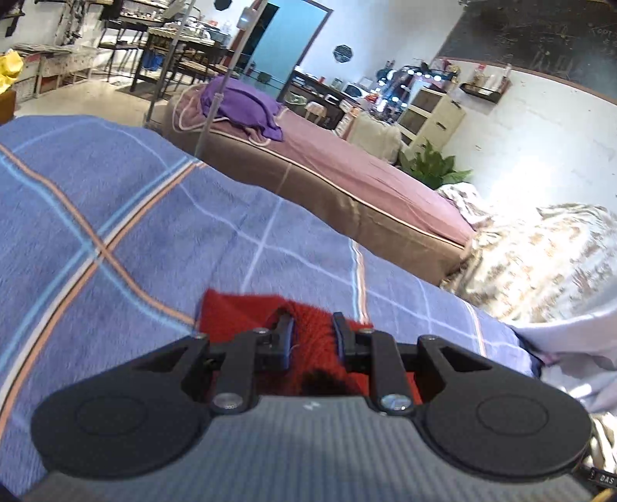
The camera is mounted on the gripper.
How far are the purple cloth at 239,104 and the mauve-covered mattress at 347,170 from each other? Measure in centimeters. 40 cm
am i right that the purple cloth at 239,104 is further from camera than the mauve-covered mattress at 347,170 No
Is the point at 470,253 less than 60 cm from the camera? No
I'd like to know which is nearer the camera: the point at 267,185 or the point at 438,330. The point at 438,330
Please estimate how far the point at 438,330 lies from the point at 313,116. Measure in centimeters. 441 cm
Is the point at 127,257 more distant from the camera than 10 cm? Yes
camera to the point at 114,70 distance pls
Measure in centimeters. 251 cm
